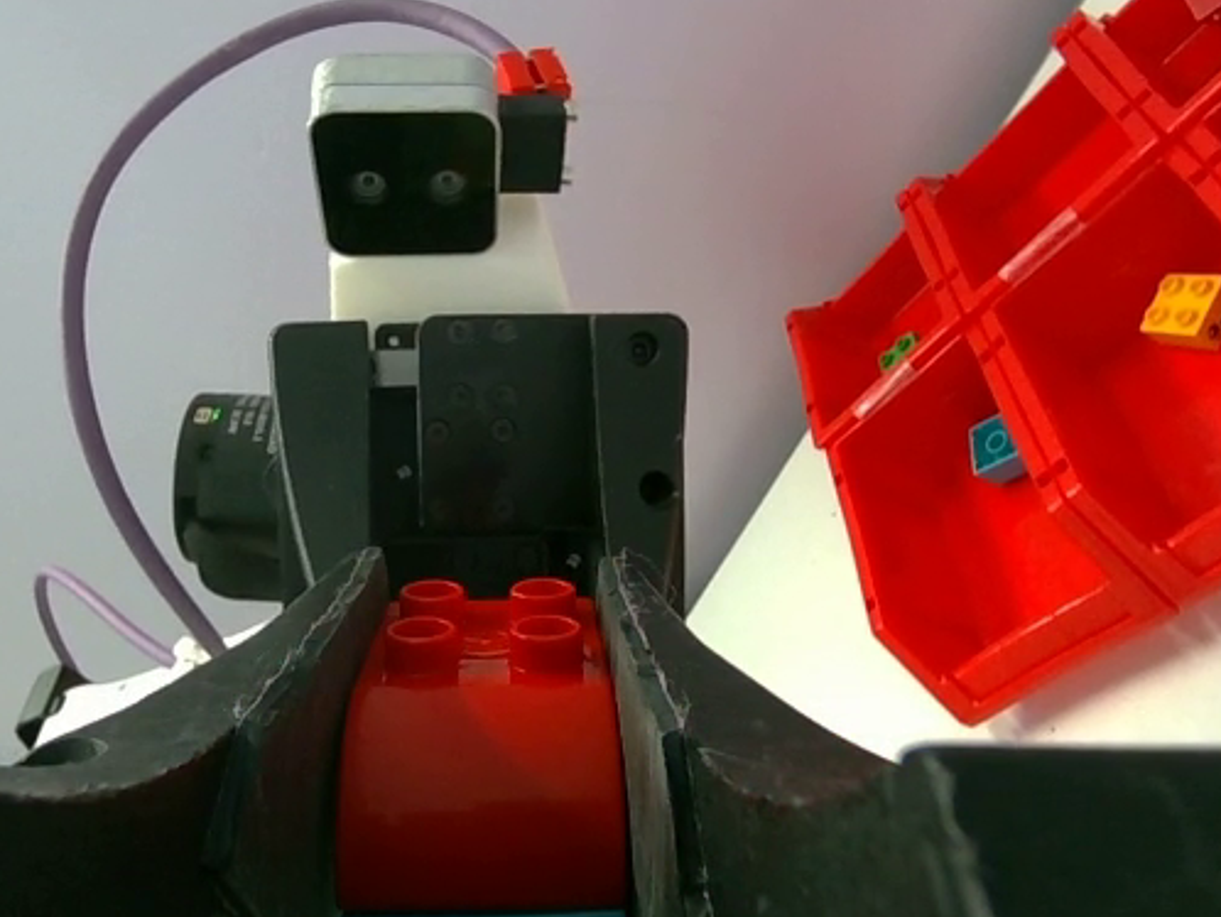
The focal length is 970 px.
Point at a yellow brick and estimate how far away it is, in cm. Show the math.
Position in the image: (1190, 307)
Opposite edges: (1180, 347), (1204, 275)
Size in the image = √((1204 − 1180)² + (347 − 275)²) = 76 px
True size ≈ 3.6 cm
Distance = focal length × true size / size in the image = 970 × 3.6 / 76 = 45.9 cm
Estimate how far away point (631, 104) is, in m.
0.675
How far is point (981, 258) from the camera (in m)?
0.553
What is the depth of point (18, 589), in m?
0.751
